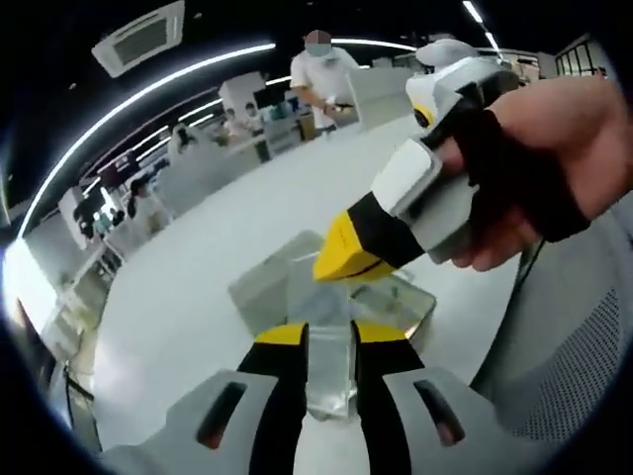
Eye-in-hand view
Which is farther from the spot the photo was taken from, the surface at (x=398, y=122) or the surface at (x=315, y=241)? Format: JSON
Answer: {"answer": "surface at (x=398, y=122)"}
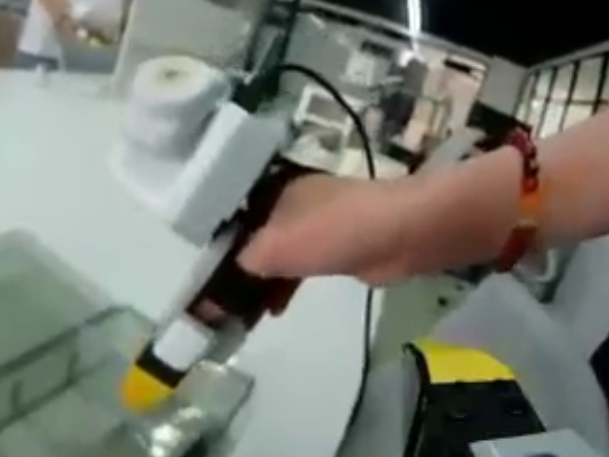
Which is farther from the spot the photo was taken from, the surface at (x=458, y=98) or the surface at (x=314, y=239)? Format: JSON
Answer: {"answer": "surface at (x=458, y=98)"}
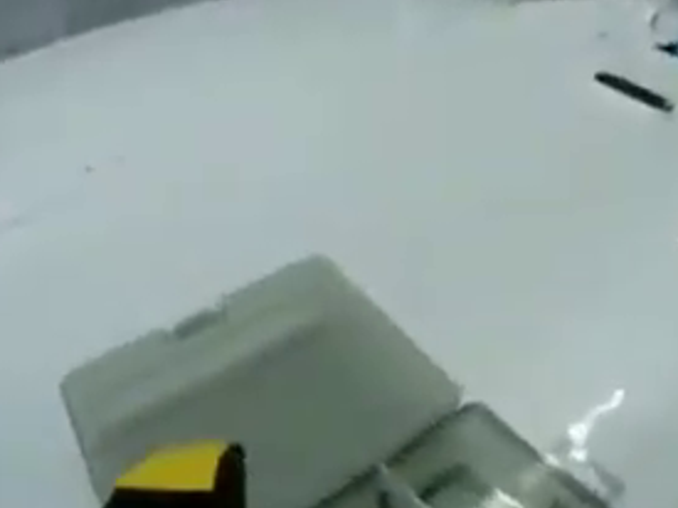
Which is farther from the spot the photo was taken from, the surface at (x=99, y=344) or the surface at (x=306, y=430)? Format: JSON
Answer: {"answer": "surface at (x=99, y=344)"}
